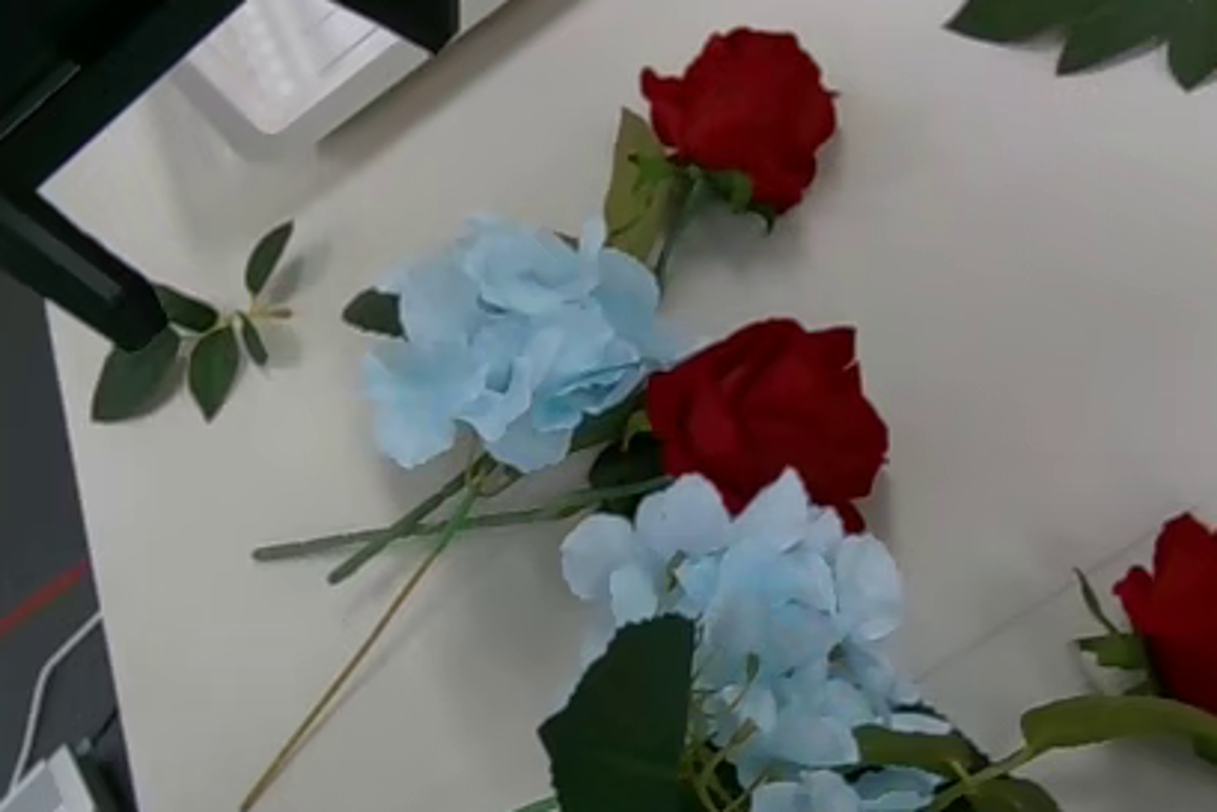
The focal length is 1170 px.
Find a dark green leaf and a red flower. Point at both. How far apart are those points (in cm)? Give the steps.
Dark green leaf: at (614, 765), depth ≈ 31.0 cm
Red flower: at (769, 111), depth ≈ 49.5 cm
Gap across the image ≈ 24.9 cm
Depth gap = 49.5 - 31.0 = 18.5 cm
Total distance = √(gap across the image² + depth gap²) = √(24.9² + 18.5²) = 31.0 cm
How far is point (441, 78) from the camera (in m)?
0.672
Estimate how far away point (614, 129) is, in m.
0.594
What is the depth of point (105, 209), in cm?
76.5
